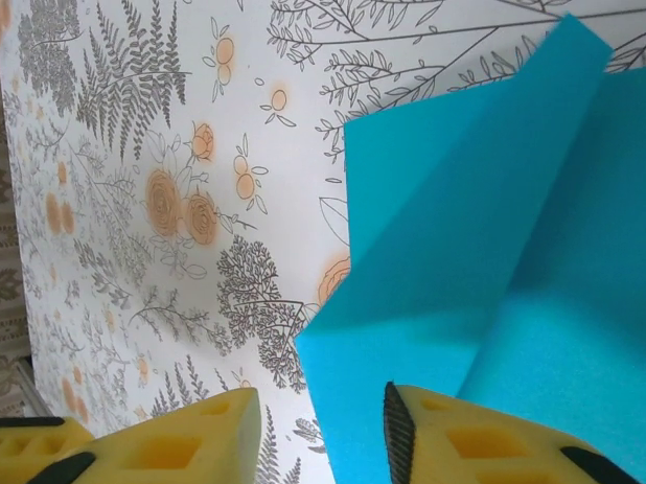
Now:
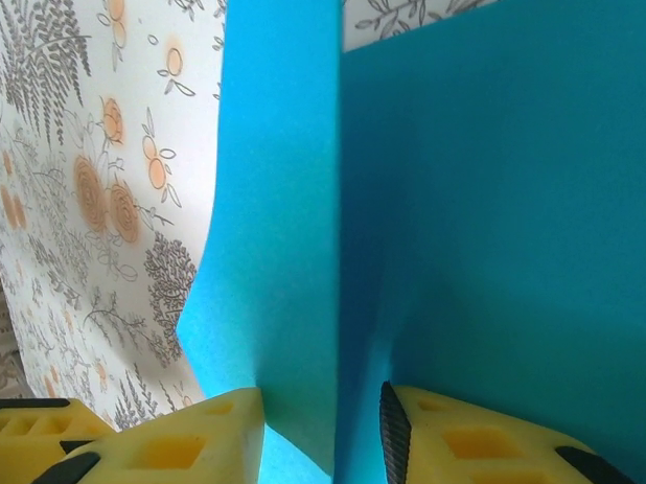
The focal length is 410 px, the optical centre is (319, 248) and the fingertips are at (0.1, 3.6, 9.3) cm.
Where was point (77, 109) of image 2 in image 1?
[163, 130]
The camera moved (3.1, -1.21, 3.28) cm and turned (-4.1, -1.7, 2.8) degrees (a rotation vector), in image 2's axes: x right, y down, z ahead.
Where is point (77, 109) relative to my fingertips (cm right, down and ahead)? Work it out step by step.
Match in image 1: (163, 130)
Lens distortion: small
Corrected for the turn = (163, 130) rotated by (4.1, 1.7, -2.8) degrees = (167, 107)
Disparity in x = 167 − 77 = 90 px
Pixels from centre = 167 − 319 = -152 px
Depth = (focal length × move right − pixels from centre × move ahead) ÷ disparity = (410 × 3.1 − (-152) × 3.28) ÷ 90 = (1271 − (-498.56)) ÷ 90 = 1769.56 ÷ 90 = 19.7 cm
Right of the camera ≈ -11.8 cm
Down from the camera ≈ -6.8 cm
Offset = (right, down, depth) − fingertips = (-11.8, -6.8, 19.7) − (0.1, 3.6, 9.3) = (-11.9, -10.4, 10.4) cm
Between the fingers? no
